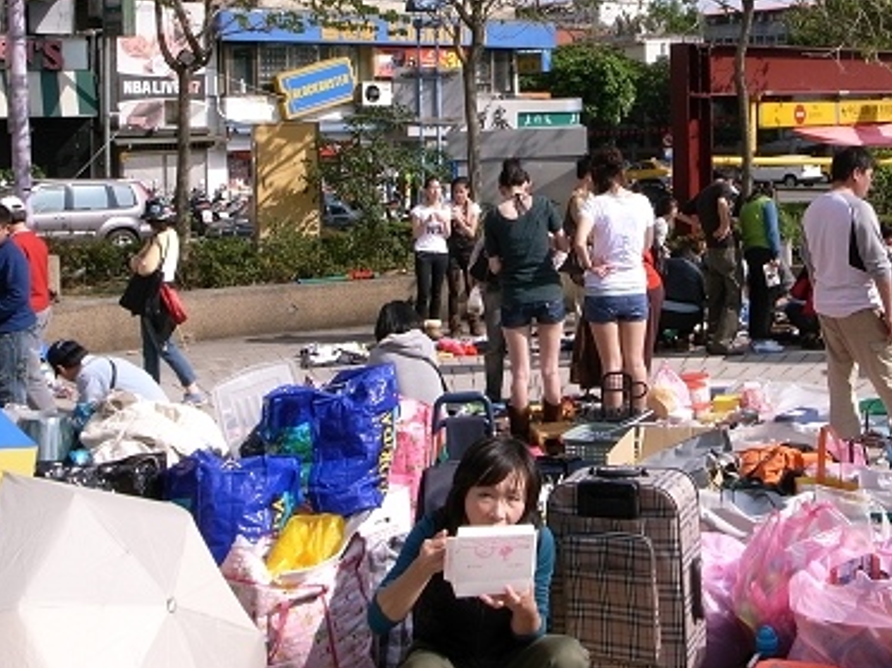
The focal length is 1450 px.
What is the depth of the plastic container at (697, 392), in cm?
943.0
